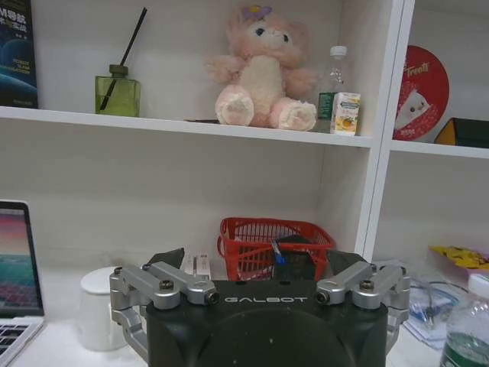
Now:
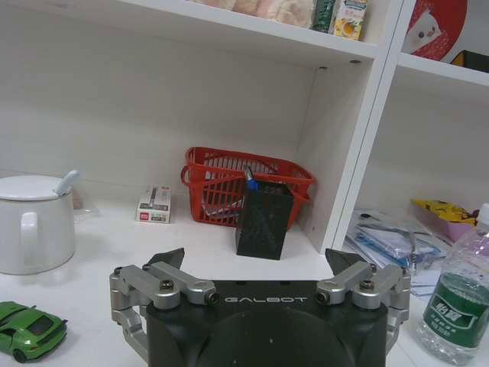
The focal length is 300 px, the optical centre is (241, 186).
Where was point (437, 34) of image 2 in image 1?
[426, 107]
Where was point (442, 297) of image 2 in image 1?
[449, 356]
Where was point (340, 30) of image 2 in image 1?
[340, 125]
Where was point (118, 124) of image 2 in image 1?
[161, 204]
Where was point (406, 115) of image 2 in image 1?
[412, 171]
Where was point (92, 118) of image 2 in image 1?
[139, 201]
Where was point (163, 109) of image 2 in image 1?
[197, 189]
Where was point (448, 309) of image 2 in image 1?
[455, 366]
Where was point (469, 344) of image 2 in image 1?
out of view
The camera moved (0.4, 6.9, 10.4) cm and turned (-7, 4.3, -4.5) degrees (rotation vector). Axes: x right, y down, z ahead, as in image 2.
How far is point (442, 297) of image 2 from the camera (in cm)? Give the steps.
In image 1: (449, 356)
Lens distortion: small
With the camera's turn undone = (449, 356) rotated by (7, -4.3, 4.5) degrees = (395, 317)
Disparity in x = 395 − 442 = -47 px
Pixels from centre = 395 − 241 = 154 px
Depth = (focal length × move right − pixels from centre × move ahead) ÷ disparity = (300 × 0.4 − 154 × 10.4) ÷ (-47) = (120 − 1601.6) ÷ (-47) = -1481.6 ÷ (-47) = 31.5 cm
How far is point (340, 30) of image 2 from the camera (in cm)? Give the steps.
In image 1: (340, 125)
Lens distortion: small
With the camera's turn undone = (340, 125) rotated by (7, -4.3, 4.5) degrees = (324, 95)
Disparity in y = 95 − 30 = 65 px
Pixels from centre = 95 − 186 = -91 px
Depth = (focal length × move down − pixels from centre × move ahead) ÷ disparity = (300 × 6.9 − (-91) × 10.4) ÷ 65 = (2070 − (-946.4)) ÷ 65 = 3016.4 ÷ 65 = 46.4 cm
